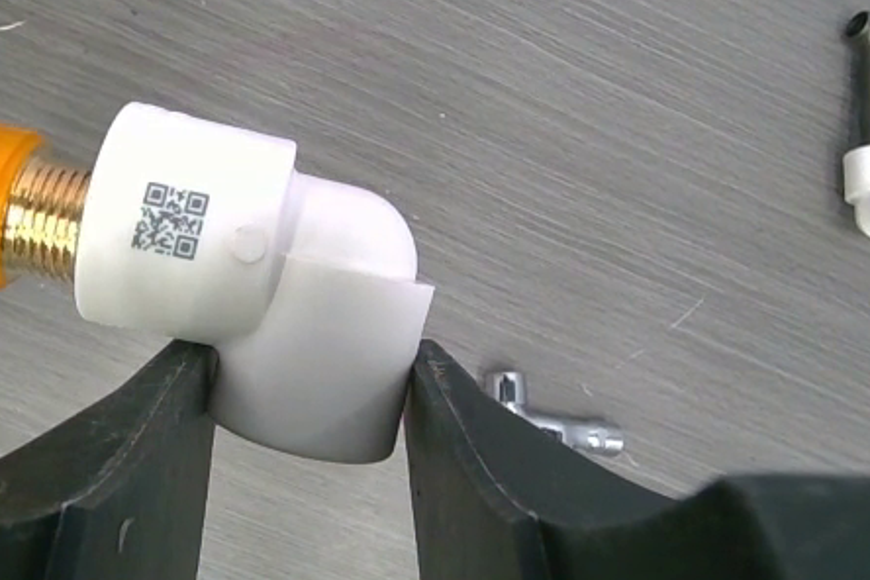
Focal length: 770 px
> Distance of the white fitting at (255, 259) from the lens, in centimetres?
12 cm
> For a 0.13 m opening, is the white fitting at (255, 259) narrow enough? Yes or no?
yes
